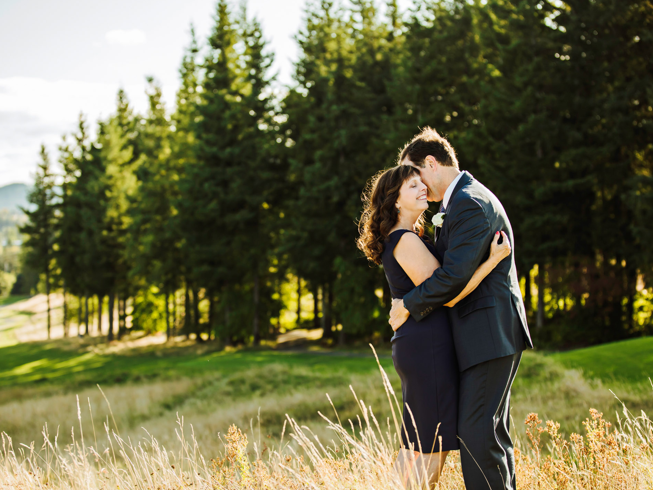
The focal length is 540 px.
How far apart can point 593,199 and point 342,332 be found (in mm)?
12572

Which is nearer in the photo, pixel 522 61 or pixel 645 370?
pixel 645 370

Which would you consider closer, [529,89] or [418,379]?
[418,379]

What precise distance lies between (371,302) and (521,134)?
32.5 ft

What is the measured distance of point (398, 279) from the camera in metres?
3.23

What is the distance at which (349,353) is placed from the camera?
2430cm

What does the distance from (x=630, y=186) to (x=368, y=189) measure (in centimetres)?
1823

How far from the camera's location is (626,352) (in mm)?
13317

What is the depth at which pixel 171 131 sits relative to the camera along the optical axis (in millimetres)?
35539

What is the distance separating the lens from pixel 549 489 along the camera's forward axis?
3164 mm

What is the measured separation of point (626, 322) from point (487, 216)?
21504 millimetres

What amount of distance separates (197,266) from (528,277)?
16.1 metres

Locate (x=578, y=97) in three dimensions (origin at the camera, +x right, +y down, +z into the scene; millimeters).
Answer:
(9539, -5554, 20281)

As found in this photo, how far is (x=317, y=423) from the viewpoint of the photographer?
9.92 metres

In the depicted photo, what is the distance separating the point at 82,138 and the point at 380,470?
4137 centimetres

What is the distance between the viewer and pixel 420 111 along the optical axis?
2403 centimetres

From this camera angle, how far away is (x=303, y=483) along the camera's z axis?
3091 millimetres

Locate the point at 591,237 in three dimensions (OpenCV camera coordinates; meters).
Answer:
(10.23, -0.29, 20.71)

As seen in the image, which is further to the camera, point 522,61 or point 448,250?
point 522,61

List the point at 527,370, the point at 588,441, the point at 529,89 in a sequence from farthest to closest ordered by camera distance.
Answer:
the point at 529,89, the point at 527,370, the point at 588,441

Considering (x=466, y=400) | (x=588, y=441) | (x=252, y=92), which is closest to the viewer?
(x=466, y=400)

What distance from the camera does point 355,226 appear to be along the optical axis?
24.3 meters

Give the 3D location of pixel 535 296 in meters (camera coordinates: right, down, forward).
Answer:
(11.28, 2.79, 29.04)
